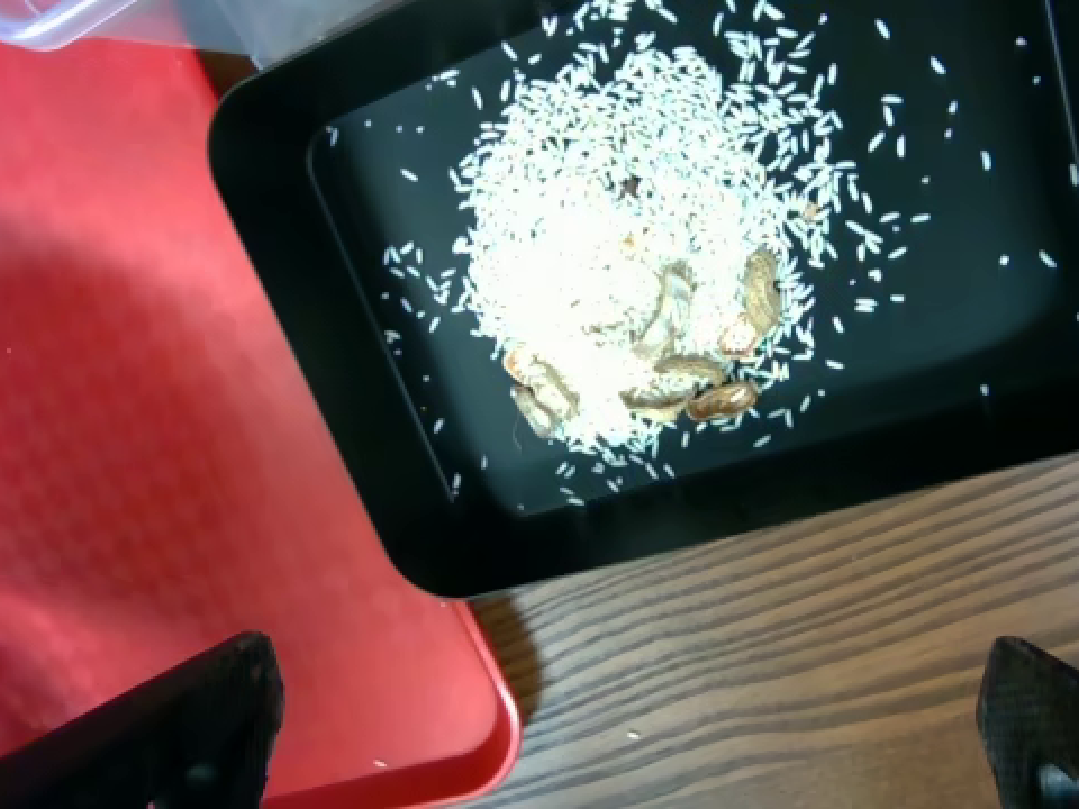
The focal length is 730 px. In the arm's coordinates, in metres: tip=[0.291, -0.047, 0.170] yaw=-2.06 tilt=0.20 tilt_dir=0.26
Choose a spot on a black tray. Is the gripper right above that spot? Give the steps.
Black tray: pixel (987, 383)
Where the gripper would land: (699, 367)
Offset right in the picture: about 0.098 m
Offset up in the picture: about -0.002 m
Picture right, in the arm's axes = (cos(yaw), sin(yaw)) = (cos(-2.06), sin(-2.06)) = (-0.470, -0.883)
Picture up, in the arm's axes = (-sin(yaw), cos(yaw)) = (0.883, -0.470)
Move = offset right * picture right + offset up * picture up = 0.098 * (-0.470, -0.883) + (-0.002) * (0.883, -0.470) = (-0.048, -0.086) m
New position = tip + move = (0.291, -0.047) + (-0.048, -0.086) = (0.243, -0.133) m
Length of the move = sqrt((-0.048)^2 + (-0.086)^2) = 0.098 m
Lined up (within 0.02 m)? 0.098 >= 0.02, so no
